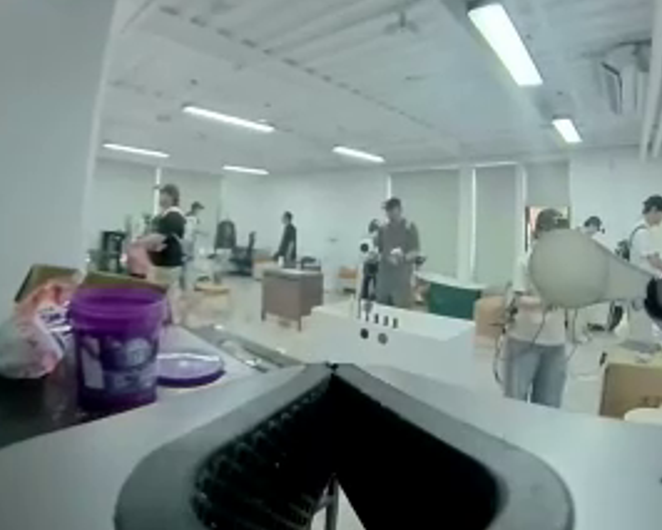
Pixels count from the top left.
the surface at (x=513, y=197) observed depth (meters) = 4.8
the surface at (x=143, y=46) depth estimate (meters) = 2.6
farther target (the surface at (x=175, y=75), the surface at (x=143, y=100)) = surface at (x=143, y=100)
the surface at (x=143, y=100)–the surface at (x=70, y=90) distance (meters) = 2.8
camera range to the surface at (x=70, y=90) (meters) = 1.4
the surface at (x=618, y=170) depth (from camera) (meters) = 4.0
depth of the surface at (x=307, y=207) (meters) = 5.5
